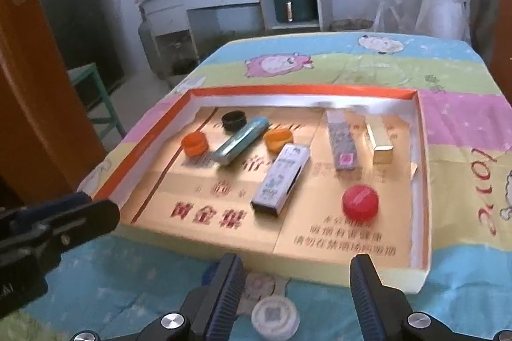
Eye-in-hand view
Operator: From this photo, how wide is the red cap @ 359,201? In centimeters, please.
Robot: 3.0 centimetres
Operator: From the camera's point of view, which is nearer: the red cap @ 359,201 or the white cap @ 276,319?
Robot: the white cap
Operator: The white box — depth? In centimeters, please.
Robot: 26.8 centimetres
